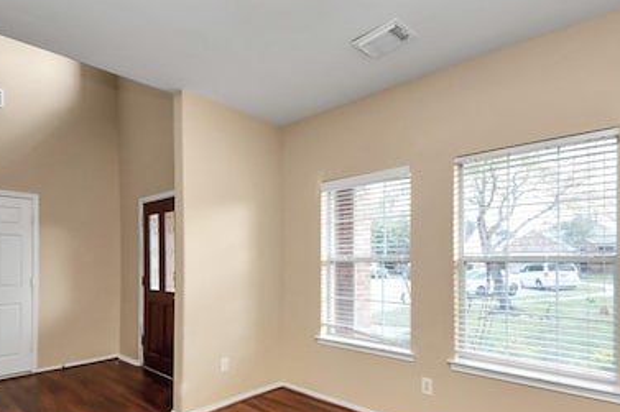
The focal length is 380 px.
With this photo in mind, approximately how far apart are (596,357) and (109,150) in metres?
5.08

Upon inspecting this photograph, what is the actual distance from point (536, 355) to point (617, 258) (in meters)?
0.69

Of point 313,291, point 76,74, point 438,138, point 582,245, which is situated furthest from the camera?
point 76,74

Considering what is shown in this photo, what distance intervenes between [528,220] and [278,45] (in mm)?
1875

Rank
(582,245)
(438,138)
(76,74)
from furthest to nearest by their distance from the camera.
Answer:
(76,74), (438,138), (582,245)

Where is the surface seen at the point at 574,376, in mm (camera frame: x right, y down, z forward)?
(1492, 999, 2266)

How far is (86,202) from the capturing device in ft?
14.5

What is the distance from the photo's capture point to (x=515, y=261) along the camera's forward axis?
2.52m

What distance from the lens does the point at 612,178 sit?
232 centimetres

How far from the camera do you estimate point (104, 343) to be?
4.30 metres

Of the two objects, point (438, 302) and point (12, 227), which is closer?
point (438, 302)

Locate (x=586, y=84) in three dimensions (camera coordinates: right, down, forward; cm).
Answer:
(150, -64, 243)

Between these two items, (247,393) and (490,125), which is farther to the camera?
(247,393)

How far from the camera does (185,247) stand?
9.52 ft

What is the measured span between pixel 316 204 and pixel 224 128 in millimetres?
1058

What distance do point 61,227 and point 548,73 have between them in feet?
15.4

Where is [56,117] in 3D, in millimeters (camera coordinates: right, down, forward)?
(-2988, -1021, 4296)

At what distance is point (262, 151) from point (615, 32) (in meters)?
2.50

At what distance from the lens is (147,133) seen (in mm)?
4394

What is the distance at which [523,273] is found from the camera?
2.50 m

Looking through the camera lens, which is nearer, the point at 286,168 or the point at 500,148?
the point at 500,148

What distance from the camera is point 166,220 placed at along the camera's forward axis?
13.4ft

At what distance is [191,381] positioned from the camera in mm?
2801
